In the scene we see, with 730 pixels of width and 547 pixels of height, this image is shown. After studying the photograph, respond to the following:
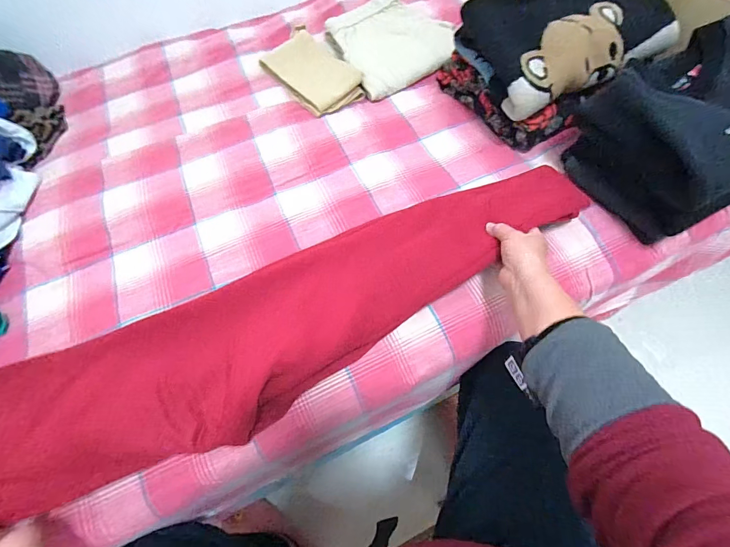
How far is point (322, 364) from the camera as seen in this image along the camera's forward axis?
1.485 ft

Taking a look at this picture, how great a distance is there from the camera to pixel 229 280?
0.562m

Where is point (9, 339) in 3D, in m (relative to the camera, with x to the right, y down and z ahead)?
(-0.536, 0.100, 0.543)

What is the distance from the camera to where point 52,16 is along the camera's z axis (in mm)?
1131

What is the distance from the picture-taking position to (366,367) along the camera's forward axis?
1.617ft

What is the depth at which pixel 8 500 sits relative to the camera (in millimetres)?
386

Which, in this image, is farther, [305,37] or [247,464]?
[305,37]

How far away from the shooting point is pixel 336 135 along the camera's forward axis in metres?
0.686

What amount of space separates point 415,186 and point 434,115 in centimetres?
18.9

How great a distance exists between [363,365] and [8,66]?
895 millimetres

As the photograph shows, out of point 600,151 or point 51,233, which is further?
point 51,233

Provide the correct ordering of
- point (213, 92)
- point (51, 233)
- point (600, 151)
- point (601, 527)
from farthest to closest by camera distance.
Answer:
point (213, 92)
point (51, 233)
point (600, 151)
point (601, 527)

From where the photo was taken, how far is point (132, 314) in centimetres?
53.9

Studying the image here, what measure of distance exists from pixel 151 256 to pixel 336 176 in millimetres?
337

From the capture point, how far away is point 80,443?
41.5cm

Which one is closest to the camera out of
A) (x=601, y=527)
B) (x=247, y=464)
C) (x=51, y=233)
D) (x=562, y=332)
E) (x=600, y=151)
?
(x=601, y=527)

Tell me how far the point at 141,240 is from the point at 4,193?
0.258 metres

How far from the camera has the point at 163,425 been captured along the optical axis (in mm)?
417

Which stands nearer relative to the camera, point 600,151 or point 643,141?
point 643,141

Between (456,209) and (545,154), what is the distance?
0.813ft

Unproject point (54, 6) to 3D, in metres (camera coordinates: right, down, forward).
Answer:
(-0.973, -0.837, 1.130)

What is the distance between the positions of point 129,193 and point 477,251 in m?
0.601

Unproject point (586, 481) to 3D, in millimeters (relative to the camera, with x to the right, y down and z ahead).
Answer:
(176, 165, 286)
